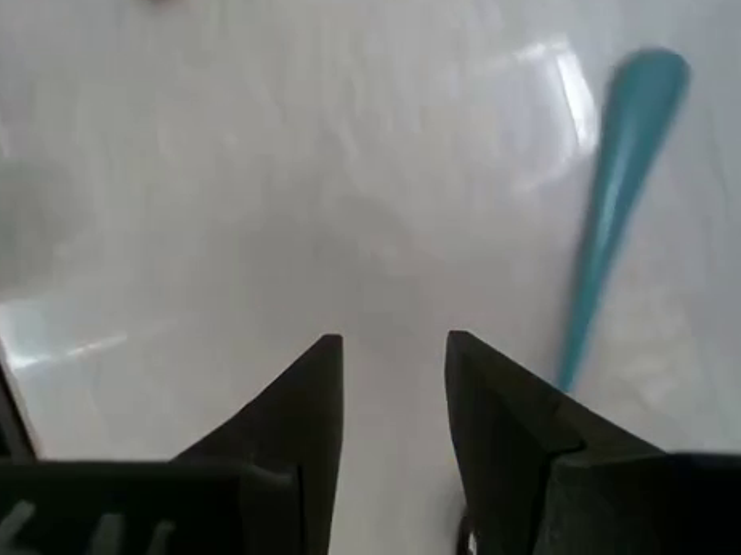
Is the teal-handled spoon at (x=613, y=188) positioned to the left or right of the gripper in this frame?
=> right
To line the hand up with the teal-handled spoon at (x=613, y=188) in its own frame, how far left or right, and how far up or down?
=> right: 6.6cm, then up: 2.6cm
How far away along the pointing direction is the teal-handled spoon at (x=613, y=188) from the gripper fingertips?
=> 5.0cm
